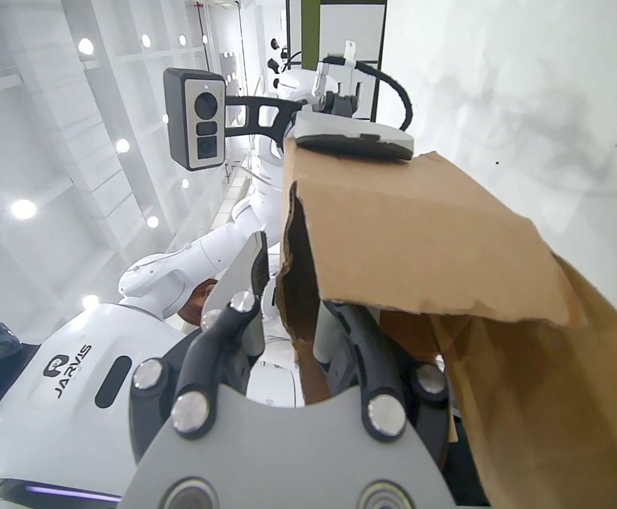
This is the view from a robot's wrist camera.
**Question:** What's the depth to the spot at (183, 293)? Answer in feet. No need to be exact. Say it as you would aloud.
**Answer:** Two feet.

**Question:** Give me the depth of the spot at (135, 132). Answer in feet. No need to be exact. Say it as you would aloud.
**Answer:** Thirteen feet.

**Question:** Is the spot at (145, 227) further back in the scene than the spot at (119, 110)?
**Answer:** Yes.

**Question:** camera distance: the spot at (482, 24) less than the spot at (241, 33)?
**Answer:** Yes.

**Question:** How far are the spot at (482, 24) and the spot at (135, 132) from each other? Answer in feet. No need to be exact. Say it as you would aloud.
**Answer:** Seventeen feet.

